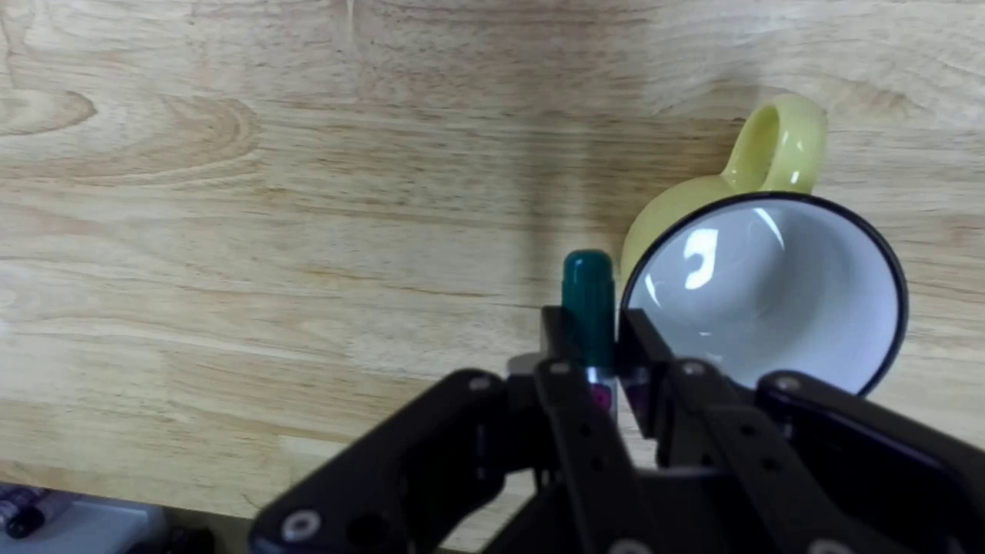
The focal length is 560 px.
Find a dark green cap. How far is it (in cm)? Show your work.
Pixel: (589, 308)
Edges: (588, 249), (588, 368)
Size in the image = 368 − 249 = 119 px
Real size ≈ 3.6 cm
Distance from the camera = focal length × real size / size in the image = 560 × 3.6 / 119 = 16.9 cm
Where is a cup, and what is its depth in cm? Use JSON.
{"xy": [769, 300], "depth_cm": 27.5}
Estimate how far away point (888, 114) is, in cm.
25.1
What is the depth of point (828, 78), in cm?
25.0
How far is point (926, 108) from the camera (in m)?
0.25
